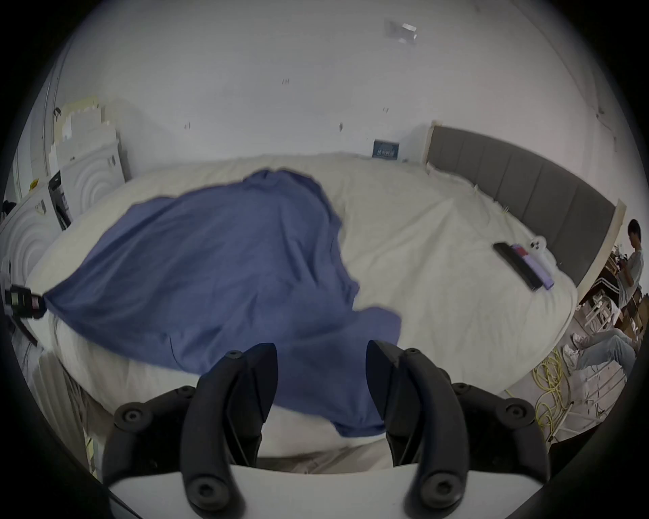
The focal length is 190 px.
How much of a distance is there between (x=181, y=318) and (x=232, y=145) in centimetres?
117.0

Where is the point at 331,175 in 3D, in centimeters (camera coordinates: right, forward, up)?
(2.1, 60.2, 28.1)

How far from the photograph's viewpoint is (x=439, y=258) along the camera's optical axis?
295mm

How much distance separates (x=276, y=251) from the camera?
284 millimetres

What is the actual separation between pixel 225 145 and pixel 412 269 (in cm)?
124.3

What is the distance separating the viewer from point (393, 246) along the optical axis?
0.32m

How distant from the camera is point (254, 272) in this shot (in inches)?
9.86

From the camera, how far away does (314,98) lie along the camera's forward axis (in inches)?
33.59

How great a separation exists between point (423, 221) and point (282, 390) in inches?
16.15

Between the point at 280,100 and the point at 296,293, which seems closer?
the point at 296,293

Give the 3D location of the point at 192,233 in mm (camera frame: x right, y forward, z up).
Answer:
(-242, 298, 48)

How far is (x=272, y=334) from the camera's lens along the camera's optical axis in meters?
0.18

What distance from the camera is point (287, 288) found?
0.771 ft

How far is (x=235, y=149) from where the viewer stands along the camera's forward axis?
3.220 ft

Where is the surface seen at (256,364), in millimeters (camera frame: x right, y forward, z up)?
(-34, 83, -52)

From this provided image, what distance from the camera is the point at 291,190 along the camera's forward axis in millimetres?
418

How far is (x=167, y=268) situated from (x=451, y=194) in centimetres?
80.7

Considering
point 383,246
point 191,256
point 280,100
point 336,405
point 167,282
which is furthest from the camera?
point 280,100

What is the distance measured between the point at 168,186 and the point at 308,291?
0.72 m

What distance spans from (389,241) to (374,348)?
0.810ft

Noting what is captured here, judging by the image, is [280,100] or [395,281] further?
[280,100]

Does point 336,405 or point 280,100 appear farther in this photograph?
point 280,100

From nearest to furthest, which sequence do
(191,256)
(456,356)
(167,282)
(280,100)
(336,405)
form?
1. (336,405)
2. (456,356)
3. (167,282)
4. (191,256)
5. (280,100)
